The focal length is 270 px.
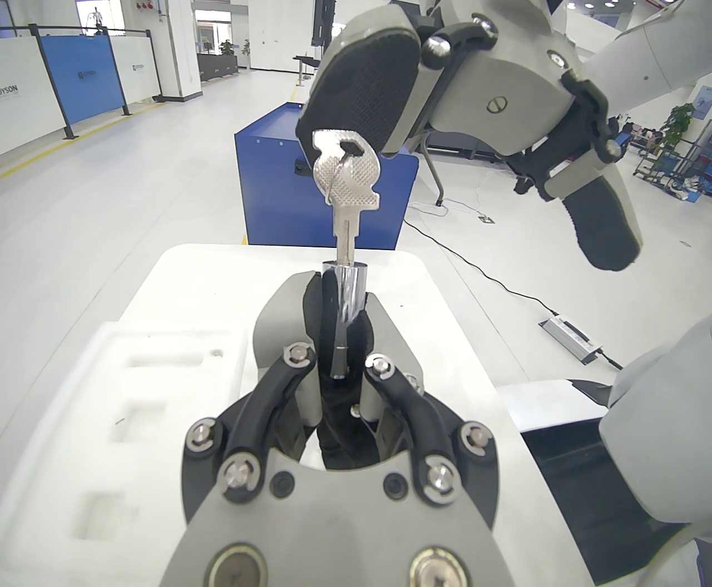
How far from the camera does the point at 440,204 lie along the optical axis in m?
2.508

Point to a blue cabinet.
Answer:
[312,183]

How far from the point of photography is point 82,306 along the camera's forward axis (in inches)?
45.96

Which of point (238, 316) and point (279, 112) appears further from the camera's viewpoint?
point (279, 112)

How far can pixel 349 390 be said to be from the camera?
4.30 inches

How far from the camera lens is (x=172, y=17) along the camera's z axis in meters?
3.937

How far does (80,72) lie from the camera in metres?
2.864

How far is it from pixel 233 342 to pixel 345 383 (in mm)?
313

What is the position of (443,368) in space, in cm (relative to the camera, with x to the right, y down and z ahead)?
(16.5, 11.3, 42.8)

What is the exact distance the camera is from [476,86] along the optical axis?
0.110m

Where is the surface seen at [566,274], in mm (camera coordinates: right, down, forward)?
(1660, -172, 1886)

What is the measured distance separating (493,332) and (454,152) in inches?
146.80

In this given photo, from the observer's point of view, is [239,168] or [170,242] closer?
[239,168]

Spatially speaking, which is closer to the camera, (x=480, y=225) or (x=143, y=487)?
(x=143, y=487)

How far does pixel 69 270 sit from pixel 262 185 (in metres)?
1.446

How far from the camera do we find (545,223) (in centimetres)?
254.4

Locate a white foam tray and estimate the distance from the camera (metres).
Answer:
[139,390], 0.320 metres

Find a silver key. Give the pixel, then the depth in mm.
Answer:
[346,178], 106 mm

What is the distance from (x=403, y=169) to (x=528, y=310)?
4.580ft

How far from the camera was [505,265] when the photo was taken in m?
1.870
